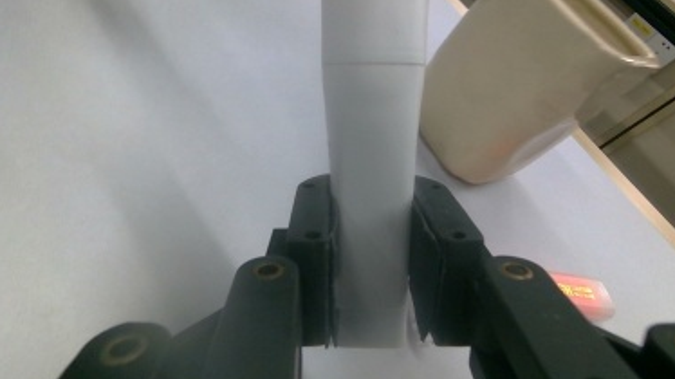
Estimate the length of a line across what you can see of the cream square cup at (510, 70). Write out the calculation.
True span ≈ 13.0 cm
Opposite edges: (422, 135), (604, 2)
Apparent span = √((604 − 422)² + (135 − 2)²) = 225 px
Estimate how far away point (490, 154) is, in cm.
22.3
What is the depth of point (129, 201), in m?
0.150
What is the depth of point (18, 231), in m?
0.127
